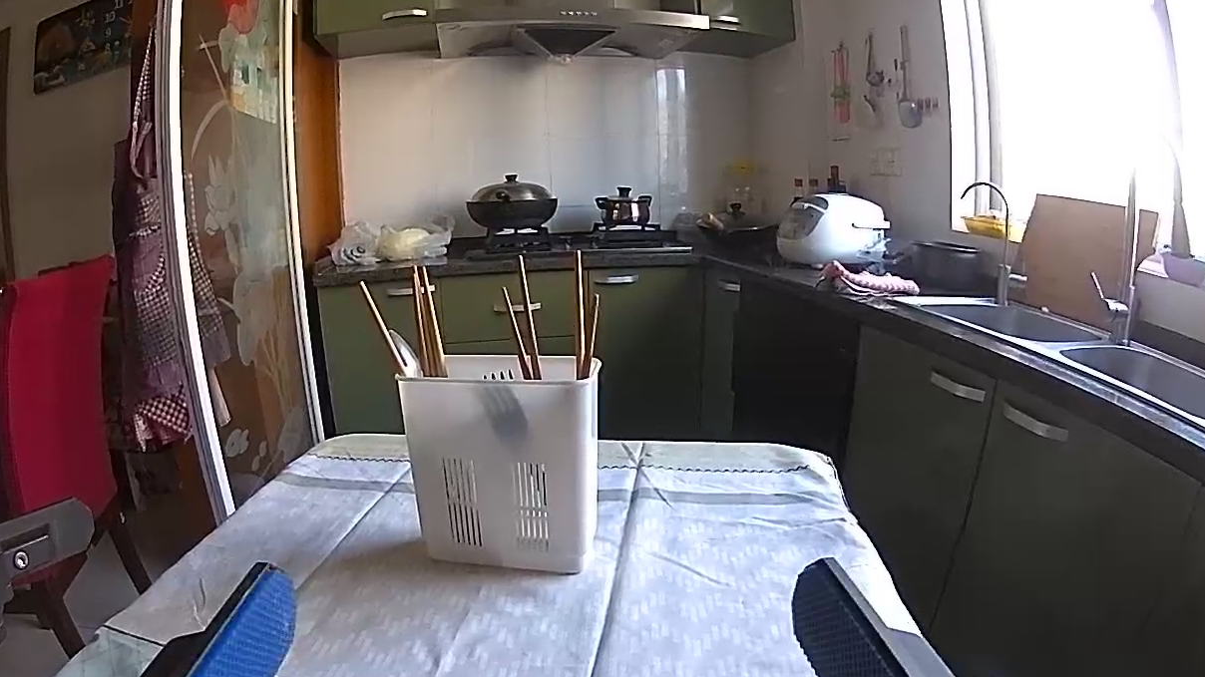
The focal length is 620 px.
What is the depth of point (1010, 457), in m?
0.71
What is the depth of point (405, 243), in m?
2.03
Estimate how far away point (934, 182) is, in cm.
143.2
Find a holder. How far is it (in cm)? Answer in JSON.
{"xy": [503, 469], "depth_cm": 44.0}
